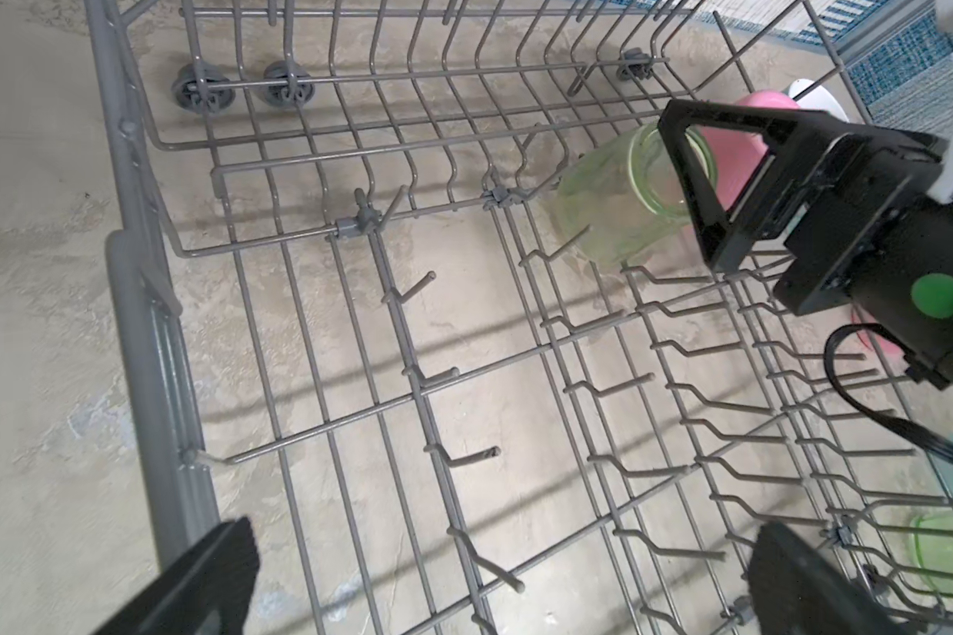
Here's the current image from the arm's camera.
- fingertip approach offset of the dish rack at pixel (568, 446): 211 millimeters.
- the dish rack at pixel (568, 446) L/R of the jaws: Right.
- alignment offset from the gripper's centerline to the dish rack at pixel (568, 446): Right by 51 millimeters, down by 191 millimeters.
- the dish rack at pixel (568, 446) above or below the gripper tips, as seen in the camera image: Above.
